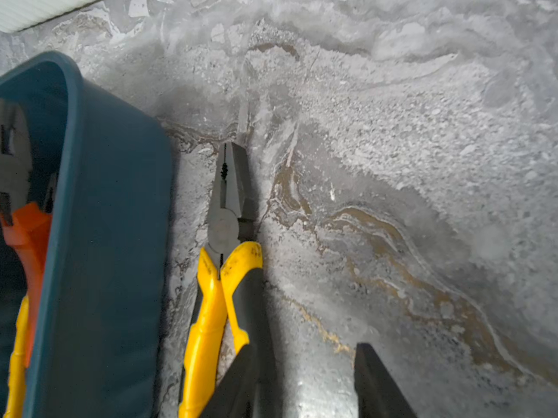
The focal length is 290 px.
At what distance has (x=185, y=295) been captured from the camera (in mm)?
179

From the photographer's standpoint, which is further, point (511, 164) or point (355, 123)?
point (355, 123)

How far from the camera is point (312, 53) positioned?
155 millimetres

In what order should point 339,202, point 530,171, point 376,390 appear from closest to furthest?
point 376,390, point 530,171, point 339,202

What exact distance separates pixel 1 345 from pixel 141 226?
16.8 centimetres

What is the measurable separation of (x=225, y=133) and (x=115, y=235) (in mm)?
79

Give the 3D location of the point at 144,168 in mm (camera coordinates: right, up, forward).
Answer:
(-77, 22, 177)

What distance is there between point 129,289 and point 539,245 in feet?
0.615

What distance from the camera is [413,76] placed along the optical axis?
12.4 cm

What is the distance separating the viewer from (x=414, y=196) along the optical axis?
117 millimetres

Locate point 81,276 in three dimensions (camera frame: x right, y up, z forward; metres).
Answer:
(-0.090, -0.028, 0.144)

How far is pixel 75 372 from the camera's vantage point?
0.466 feet

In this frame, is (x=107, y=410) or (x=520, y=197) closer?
(x=520, y=197)

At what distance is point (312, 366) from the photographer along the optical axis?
132 mm

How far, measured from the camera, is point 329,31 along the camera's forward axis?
151 mm

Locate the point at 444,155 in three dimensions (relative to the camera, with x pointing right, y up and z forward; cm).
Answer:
(6.9, 2.1, 11.3)

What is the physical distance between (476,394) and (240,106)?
0.171 m

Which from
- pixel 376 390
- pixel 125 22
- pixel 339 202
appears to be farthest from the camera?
pixel 125 22

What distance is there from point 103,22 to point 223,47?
169mm

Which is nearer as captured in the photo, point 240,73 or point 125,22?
point 240,73

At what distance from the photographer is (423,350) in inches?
4.29

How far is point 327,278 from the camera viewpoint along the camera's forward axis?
0.133 metres

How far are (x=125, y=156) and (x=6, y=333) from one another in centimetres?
18.4
